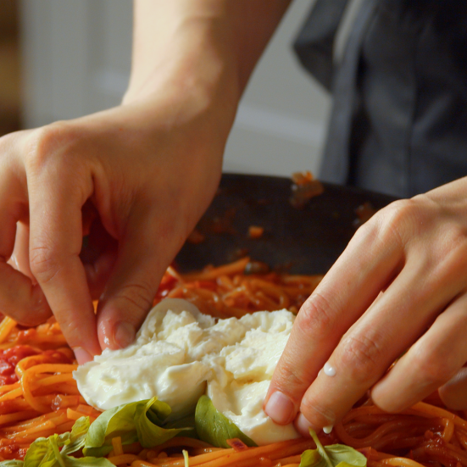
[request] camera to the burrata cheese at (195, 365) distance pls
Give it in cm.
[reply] Estimated at 45.3 centimeters.
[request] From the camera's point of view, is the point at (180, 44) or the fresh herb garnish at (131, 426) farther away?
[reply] Probably the point at (180, 44).
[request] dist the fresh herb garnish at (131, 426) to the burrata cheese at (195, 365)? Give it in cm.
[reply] Estimated: 3.9 centimeters.
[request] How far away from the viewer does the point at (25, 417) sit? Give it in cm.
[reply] Approximately 47.9 centimeters.
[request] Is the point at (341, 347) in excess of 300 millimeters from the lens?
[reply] yes
